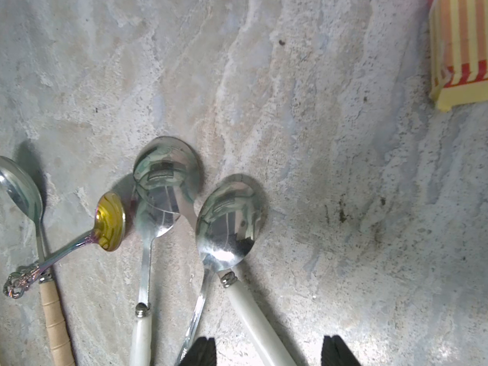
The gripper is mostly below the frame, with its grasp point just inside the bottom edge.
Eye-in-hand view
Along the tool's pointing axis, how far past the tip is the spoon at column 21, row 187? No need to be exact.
about 4 in
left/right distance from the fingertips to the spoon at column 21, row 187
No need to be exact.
left by 7 in
